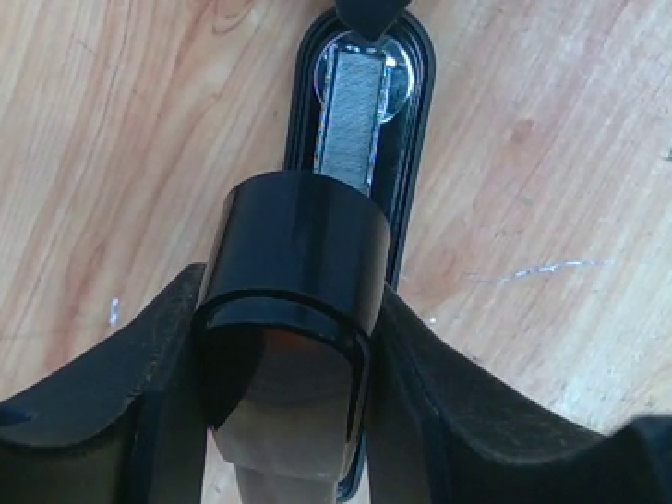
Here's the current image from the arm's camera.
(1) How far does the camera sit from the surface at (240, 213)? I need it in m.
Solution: 0.125 m
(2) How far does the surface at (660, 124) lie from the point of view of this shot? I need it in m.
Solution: 0.216 m
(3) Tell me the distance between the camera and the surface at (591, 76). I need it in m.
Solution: 0.215 m
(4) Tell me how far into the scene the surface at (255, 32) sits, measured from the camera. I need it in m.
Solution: 0.220 m
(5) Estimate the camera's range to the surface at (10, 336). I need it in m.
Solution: 0.246 m
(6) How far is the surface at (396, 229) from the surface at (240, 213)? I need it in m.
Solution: 0.103 m
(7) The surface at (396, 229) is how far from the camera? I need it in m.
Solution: 0.222 m
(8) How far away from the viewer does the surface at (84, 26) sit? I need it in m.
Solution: 0.224 m
